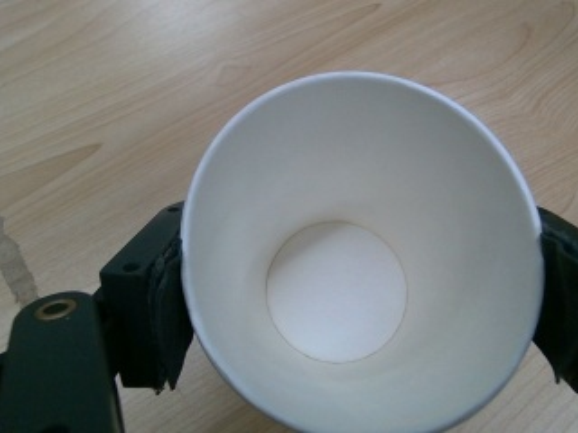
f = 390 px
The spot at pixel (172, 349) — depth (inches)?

3.1 in.

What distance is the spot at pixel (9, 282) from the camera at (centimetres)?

15.9 cm.

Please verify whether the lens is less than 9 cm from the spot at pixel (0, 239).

Nope.

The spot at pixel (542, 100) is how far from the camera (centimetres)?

21.1 cm.

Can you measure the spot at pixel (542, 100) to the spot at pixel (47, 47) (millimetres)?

265 mm.

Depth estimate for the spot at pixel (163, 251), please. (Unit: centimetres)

7.6 cm.

